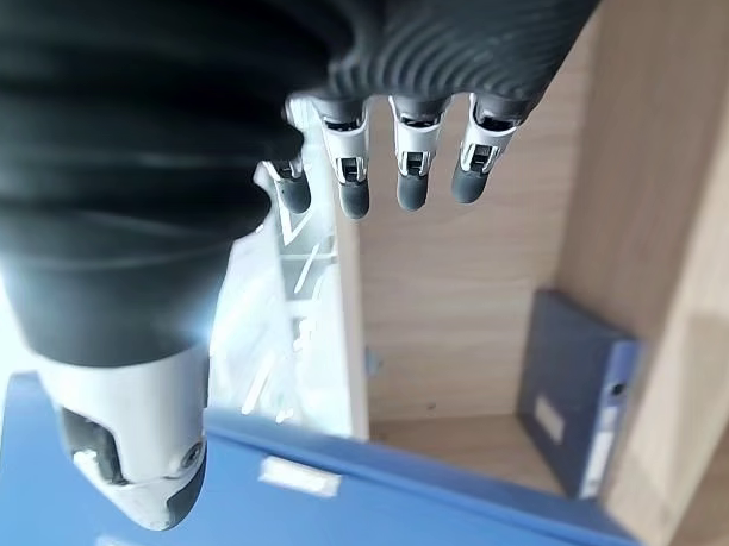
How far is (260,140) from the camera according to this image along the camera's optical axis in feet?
0.199

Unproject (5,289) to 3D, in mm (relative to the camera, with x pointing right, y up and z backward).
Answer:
(-57, -3, -56)

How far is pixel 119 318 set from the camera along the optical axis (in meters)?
0.059

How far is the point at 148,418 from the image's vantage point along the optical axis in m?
0.071

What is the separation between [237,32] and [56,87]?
0.023 metres

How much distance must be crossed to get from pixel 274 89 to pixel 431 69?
3.4cm

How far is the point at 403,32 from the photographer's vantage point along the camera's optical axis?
2.52 inches

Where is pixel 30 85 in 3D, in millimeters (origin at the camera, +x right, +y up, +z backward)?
(-39, 22, -42)

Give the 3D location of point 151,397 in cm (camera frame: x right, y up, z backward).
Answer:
(-4.1, -2.4, -6.9)

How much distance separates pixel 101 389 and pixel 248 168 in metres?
0.048

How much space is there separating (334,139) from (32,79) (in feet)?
0.383

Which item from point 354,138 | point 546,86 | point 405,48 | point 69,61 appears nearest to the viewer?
point 69,61

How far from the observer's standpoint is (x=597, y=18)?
52.9cm

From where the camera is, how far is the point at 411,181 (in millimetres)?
195

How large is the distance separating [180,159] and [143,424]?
0.173 feet

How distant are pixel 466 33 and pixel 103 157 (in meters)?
0.060

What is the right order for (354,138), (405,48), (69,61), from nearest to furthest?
1. (69,61)
2. (405,48)
3. (354,138)

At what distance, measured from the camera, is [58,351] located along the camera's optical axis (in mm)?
60

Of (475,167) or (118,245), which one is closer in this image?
(118,245)

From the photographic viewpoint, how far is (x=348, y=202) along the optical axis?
0.184 meters

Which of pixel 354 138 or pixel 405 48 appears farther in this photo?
pixel 354 138

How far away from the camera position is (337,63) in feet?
0.215

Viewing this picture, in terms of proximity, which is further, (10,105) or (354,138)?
(354,138)
